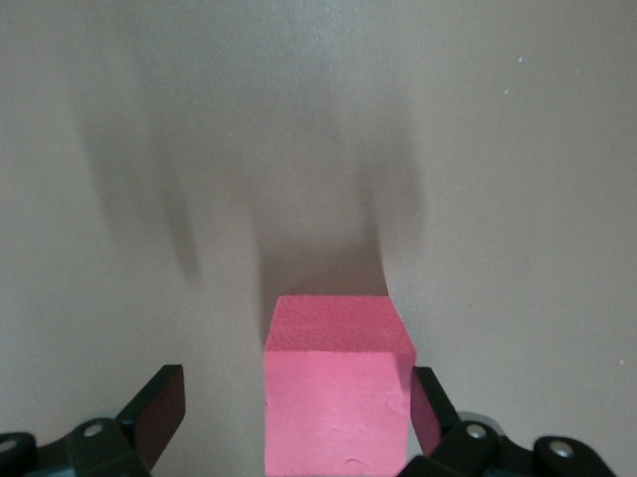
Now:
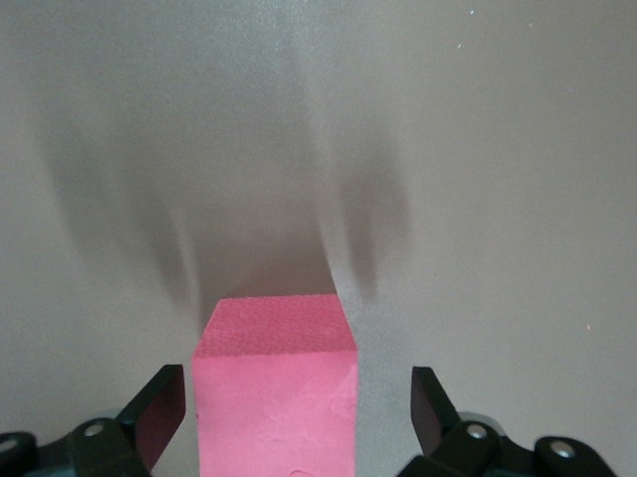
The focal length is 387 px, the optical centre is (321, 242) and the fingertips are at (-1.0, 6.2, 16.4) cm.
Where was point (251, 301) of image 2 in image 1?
[309, 299]
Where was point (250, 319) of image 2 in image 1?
[311, 317]
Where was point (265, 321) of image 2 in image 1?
[325, 319]
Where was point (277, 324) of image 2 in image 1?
[337, 323]
